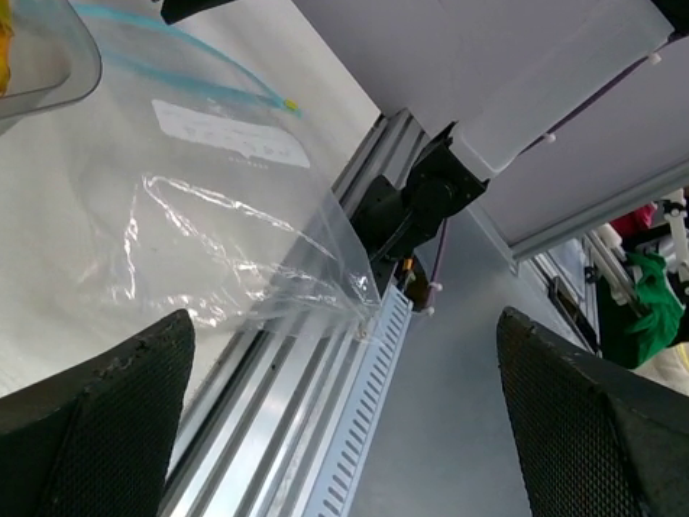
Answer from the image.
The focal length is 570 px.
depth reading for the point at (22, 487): 72mm
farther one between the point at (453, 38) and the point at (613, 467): The point at (453, 38)
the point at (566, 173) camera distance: 821mm
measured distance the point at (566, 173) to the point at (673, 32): 431mm
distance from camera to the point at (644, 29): 406mm
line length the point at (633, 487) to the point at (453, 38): 787mm
